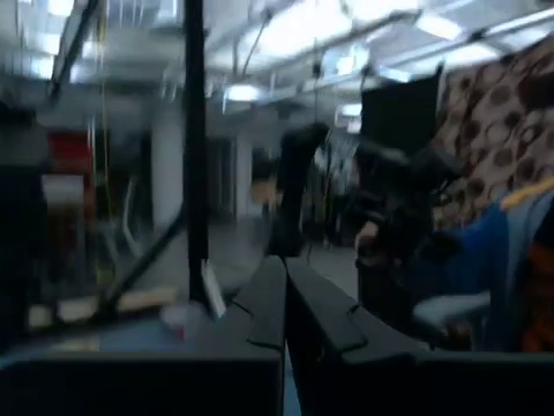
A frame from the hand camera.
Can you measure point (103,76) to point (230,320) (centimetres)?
467.8 centimetres
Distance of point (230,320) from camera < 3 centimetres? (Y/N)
N
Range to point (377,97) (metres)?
2.158 metres
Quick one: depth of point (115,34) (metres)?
3.907 metres
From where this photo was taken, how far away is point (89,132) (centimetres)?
408.3 centimetres
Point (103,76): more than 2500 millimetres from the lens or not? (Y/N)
Y
